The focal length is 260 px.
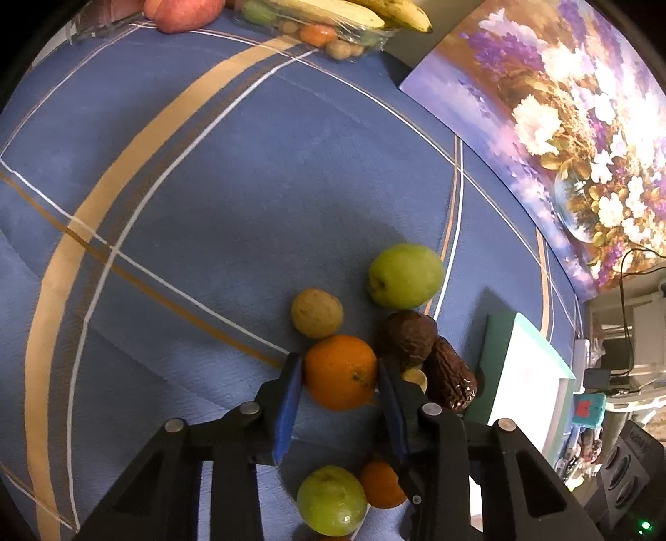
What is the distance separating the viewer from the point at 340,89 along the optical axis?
6.90 inches

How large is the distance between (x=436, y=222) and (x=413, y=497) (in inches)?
7.37

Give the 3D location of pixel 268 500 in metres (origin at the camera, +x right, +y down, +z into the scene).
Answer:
(-0.040, 0.121, 0.109)

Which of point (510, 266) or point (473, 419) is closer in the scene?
point (473, 419)

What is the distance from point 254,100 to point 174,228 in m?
0.113

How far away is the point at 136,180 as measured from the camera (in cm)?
10.3

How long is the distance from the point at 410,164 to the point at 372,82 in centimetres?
11.4

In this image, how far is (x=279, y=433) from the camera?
0.228 ft

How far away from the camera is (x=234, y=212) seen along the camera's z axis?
0.417ft

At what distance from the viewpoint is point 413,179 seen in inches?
7.37

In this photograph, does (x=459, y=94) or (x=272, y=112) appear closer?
(x=272, y=112)

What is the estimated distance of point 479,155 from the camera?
25.3 centimetres

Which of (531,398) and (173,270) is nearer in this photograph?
(173,270)

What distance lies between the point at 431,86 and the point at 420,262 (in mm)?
230

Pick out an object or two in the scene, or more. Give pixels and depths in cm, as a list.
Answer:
- small tan fruit [317, 313]: 12.0 cm
- green fruit [405, 276]: 13.2 cm
- blue checked table [208, 233]: 12.0 cm

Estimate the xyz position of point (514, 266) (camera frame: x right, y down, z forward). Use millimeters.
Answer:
(201, -30, 238)

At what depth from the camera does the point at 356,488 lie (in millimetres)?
106

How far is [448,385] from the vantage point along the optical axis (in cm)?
14.9
